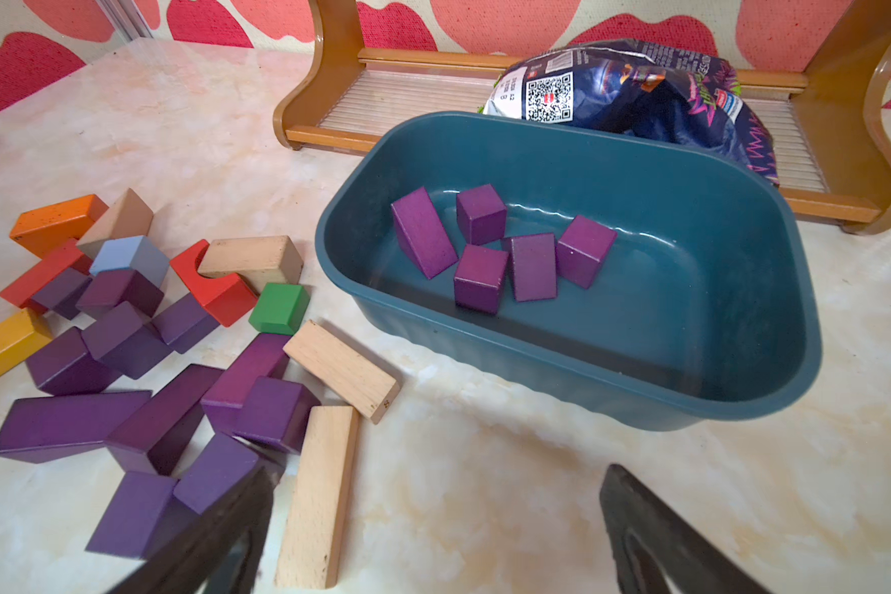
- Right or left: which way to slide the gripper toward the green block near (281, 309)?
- left
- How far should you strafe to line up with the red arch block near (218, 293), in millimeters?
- 147 mm left
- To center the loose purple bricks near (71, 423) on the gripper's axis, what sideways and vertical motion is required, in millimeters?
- 212 mm left, then 65 mm down
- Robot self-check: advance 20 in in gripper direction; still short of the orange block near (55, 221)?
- no
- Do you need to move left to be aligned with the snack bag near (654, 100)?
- no
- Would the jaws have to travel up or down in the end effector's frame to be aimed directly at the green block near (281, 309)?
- down
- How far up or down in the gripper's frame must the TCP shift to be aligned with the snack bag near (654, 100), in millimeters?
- 93 mm up
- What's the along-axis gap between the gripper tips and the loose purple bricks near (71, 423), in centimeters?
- approx. 8 cm
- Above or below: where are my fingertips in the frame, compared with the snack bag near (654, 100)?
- below
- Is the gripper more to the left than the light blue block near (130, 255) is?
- no
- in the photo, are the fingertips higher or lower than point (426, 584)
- higher
